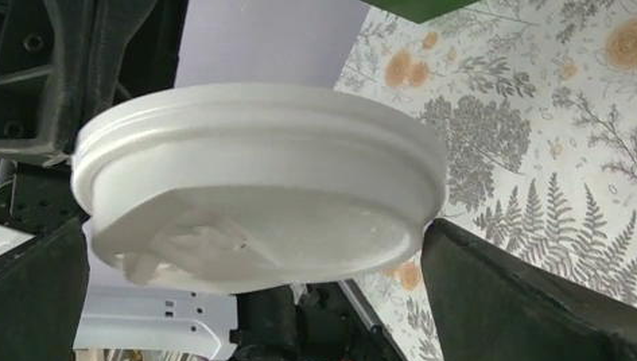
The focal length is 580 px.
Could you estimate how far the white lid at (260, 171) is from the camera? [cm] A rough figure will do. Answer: 11
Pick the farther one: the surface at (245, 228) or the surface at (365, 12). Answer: surface at (365, 12)
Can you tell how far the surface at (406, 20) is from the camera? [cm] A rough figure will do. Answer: 70
